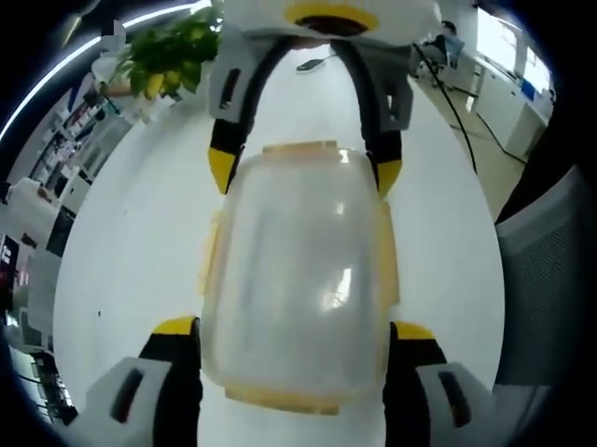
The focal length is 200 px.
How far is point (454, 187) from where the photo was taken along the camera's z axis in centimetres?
18.4

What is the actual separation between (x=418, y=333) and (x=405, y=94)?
0.440 ft

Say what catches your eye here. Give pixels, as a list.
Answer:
- clear plastic food container (298, 280)
- white round table (121, 242)
- potted plant (159, 57)

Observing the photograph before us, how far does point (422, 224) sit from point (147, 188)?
17.46 inches

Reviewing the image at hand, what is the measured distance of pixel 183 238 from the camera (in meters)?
0.22

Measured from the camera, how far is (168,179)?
0.29 meters

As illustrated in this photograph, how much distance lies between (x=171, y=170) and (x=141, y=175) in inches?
4.92

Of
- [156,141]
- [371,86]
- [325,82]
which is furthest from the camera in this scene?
[156,141]

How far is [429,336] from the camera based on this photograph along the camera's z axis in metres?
0.07

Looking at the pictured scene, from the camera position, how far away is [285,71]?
43.7 centimetres

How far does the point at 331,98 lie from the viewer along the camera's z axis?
0.31 meters

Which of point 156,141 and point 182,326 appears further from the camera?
point 156,141

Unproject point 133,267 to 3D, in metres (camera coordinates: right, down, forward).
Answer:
(-0.247, 0.057, 0.220)

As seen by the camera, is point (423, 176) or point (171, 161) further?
point (171, 161)

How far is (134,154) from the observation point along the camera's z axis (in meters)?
0.42

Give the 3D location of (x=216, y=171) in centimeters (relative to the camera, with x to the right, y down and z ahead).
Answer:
(-5.6, -4.1, 12.6)

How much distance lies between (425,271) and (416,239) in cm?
3.3

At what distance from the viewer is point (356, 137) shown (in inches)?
9.67
